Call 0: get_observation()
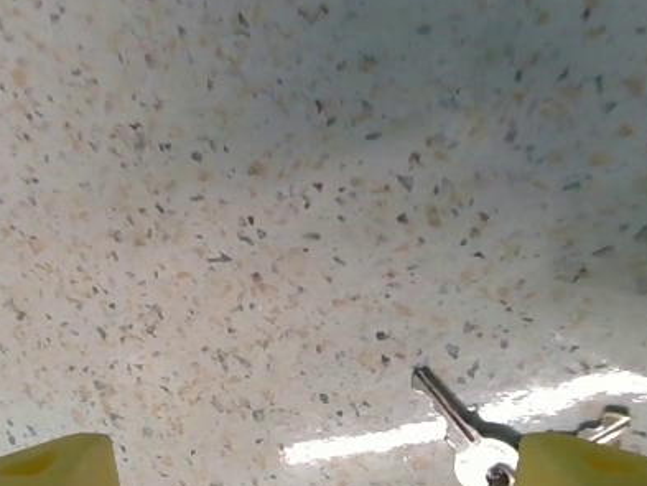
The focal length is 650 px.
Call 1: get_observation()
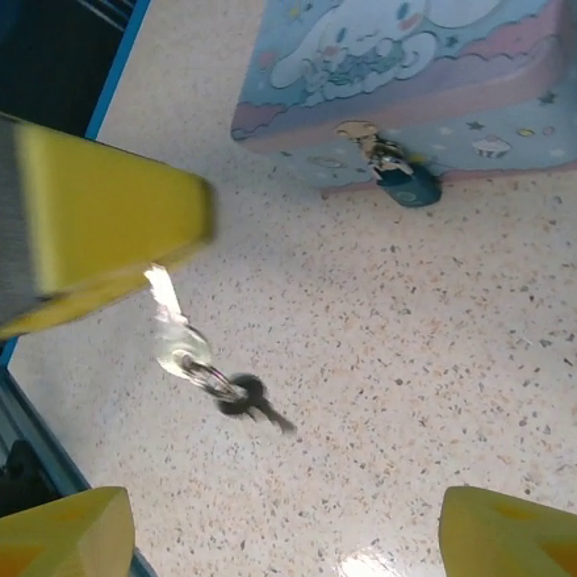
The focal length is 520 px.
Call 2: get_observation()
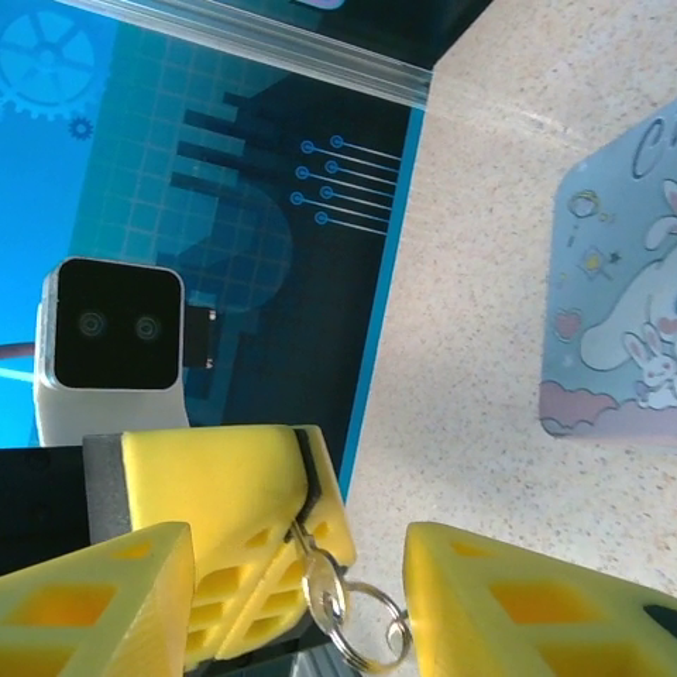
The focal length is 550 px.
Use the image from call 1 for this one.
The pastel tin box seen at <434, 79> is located 175 mm from the end effector's fingertips.
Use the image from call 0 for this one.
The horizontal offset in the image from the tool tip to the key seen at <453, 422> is 29 mm to the right.
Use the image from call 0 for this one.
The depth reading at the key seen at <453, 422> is 131 mm.
